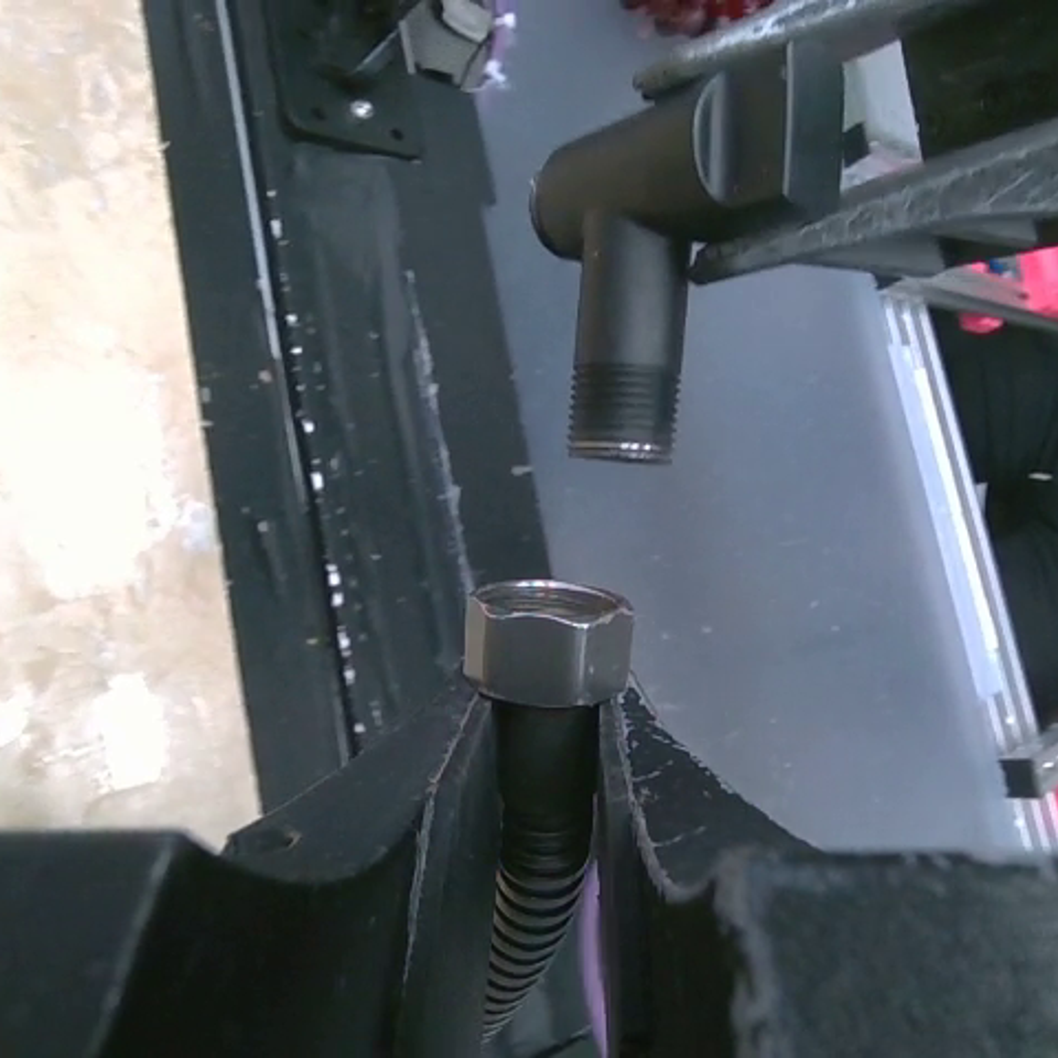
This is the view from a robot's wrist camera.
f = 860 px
Along the viewing direction, how far away is the threaded stub seen at (x=624, y=406) in centimetres? Number only.
15.0
how wide the threaded stub seen at (x=624, y=406) is in centimetres? Number only.
1.9
